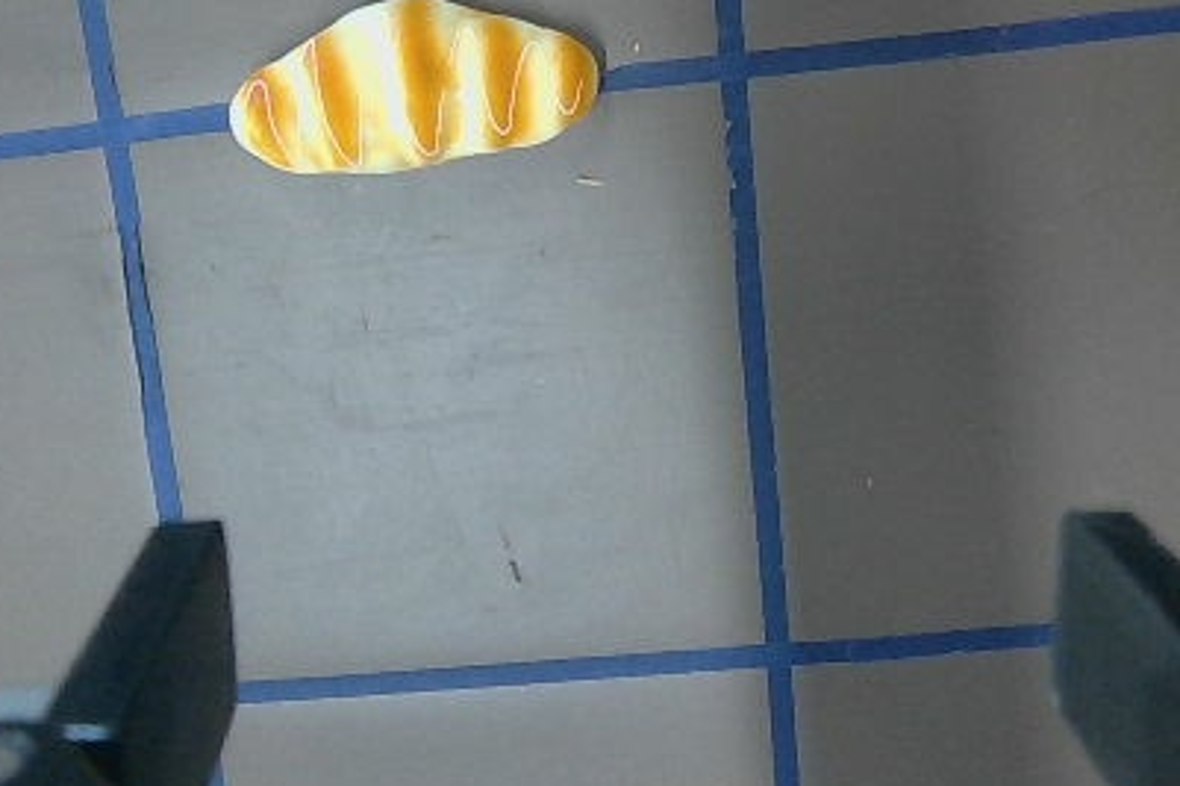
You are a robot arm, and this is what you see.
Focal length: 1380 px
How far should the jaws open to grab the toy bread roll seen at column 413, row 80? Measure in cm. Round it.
6 cm
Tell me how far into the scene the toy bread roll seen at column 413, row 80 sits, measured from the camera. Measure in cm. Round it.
49 cm
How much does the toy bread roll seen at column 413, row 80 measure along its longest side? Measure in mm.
132 mm
